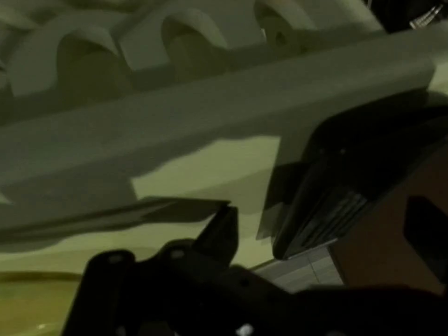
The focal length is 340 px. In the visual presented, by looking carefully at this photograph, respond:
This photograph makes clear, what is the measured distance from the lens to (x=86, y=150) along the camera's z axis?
0.305ft

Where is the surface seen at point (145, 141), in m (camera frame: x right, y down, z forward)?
(-0.021, -0.007, 0.095)

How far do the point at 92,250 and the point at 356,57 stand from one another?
4.95 inches

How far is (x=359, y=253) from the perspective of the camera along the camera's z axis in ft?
6.682

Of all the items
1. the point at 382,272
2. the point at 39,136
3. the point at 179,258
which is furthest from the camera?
the point at 382,272

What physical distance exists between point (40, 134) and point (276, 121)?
0.065 m

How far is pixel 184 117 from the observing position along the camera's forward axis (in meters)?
0.097

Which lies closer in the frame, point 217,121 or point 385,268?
point 217,121

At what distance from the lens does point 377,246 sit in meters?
2.026

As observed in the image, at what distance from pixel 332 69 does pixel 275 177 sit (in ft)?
0.175

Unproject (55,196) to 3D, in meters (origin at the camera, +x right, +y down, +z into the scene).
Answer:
(-0.048, 0.008, 0.103)

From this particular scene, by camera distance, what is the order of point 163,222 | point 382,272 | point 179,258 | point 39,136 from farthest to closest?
point 382,272 > point 163,222 > point 179,258 > point 39,136

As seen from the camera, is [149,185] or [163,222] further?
[163,222]

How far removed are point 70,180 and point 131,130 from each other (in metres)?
0.022

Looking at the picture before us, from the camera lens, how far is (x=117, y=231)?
0.139 meters

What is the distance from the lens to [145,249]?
6.58 inches

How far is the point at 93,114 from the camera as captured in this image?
0.096m

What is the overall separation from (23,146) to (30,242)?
0.154 ft

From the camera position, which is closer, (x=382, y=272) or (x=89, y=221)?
(x=89, y=221)

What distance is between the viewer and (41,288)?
0.148m

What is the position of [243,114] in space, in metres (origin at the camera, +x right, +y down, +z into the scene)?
(0.006, -0.016, 0.099)

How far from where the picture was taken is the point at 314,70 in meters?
0.104

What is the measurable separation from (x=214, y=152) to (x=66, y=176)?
42 mm
